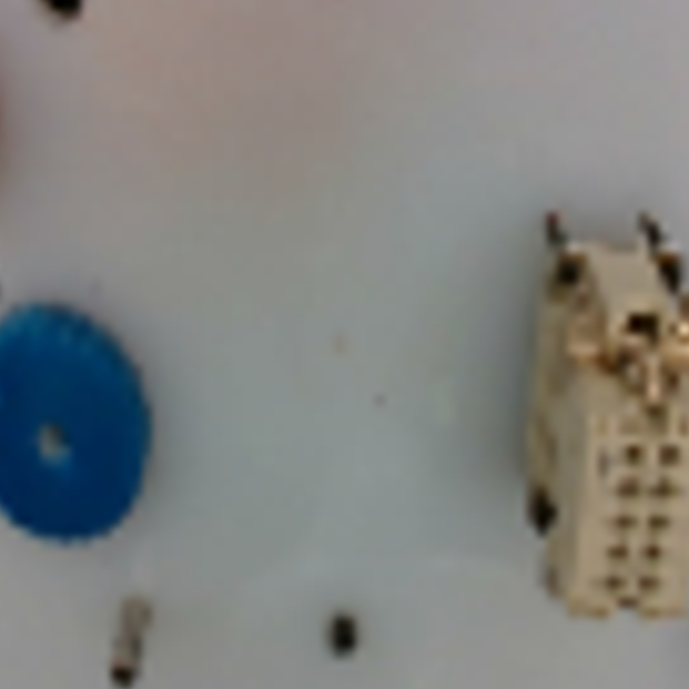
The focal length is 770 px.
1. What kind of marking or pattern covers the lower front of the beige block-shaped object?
Two columns of small dark holes
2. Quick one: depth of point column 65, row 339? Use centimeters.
26.0cm.
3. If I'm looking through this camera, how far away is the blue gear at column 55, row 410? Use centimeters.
Looks like 27.1cm.
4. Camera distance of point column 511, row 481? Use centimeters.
About 27.1cm.
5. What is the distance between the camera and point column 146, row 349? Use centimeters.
Looks like 26.4cm.
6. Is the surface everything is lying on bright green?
No, the surface is a pale grey.
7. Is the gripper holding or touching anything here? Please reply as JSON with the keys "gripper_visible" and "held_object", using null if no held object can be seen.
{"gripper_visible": false, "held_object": null}
